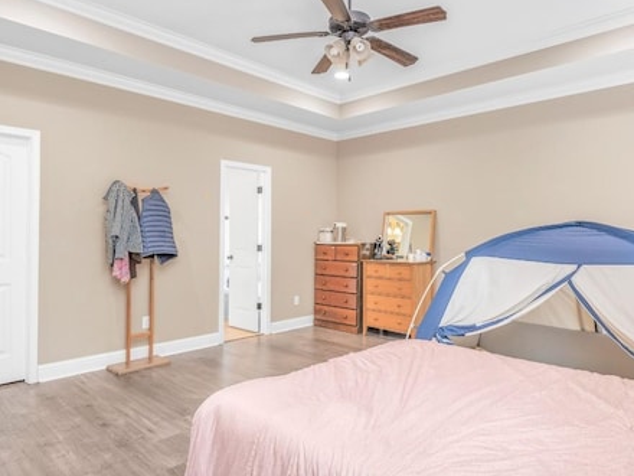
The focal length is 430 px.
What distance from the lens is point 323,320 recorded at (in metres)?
5.81

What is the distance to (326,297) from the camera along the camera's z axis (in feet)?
18.9

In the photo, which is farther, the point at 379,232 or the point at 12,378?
the point at 379,232

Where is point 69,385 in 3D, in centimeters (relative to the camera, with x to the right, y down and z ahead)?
(-200, 120, 360)

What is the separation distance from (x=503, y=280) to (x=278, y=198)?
124 inches

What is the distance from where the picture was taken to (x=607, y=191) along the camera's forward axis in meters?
3.95

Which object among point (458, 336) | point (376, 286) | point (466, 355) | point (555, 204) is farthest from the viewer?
point (376, 286)

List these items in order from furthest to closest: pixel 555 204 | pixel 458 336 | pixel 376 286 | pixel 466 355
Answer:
pixel 376 286 > pixel 555 204 > pixel 458 336 > pixel 466 355

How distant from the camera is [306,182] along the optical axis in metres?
5.86

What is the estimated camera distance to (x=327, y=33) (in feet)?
9.68

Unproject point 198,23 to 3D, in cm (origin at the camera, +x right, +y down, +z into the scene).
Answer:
(-99, -179, 367)

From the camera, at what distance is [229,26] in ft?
12.1

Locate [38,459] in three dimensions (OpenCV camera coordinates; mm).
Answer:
(-1542, 1227, 2468)

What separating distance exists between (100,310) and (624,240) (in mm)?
4250

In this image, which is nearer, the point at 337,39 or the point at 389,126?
the point at 337,39

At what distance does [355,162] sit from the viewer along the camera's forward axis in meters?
6.04

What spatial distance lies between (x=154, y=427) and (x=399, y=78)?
4049 mm

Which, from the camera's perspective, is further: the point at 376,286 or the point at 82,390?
the point at 376,286

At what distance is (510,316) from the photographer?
121 inches

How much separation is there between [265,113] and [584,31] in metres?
3.33

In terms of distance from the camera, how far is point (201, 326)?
479 cm

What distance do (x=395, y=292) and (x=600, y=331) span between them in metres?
2.20

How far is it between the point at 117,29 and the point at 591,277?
13.4 feet
